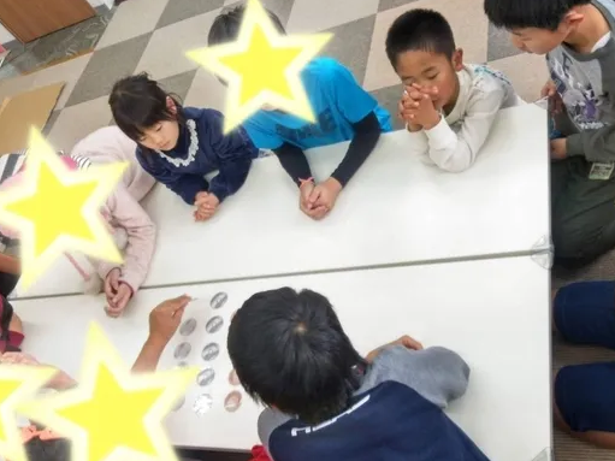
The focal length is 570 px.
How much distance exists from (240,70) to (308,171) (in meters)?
0.32

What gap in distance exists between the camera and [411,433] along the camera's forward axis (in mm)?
865

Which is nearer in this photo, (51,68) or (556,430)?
(556,430)

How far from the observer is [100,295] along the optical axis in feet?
5.21

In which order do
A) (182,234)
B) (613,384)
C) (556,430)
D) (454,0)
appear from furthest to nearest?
(454,0)
(182,234)
(556,430)
(613,384)

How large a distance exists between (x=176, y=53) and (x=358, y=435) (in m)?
2.73

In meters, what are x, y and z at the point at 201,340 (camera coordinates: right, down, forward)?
(-0.24, 0.25, 1.32)

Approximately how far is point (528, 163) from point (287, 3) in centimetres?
208

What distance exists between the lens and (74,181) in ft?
4.44

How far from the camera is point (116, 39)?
3.53m

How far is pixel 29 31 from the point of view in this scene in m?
3.88

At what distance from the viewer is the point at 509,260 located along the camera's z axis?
1.10 m

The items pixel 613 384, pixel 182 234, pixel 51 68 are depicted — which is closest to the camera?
pixel 613 384

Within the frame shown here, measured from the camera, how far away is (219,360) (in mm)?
1261

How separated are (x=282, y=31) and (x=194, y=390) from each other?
88 centimetres

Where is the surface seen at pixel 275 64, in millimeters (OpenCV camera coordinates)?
(-71, -368, 1268)

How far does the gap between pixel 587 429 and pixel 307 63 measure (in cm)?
104

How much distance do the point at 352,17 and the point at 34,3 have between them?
2.22 m

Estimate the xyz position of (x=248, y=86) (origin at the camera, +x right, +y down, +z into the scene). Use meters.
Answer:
(-0.13, -0.33, 1.29)

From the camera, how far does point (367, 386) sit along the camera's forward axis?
906 millimetres

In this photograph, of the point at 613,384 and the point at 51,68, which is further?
the point at 51,68

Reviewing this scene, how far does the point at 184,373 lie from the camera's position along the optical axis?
125 centimetres

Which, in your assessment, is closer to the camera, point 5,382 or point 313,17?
point 5,382
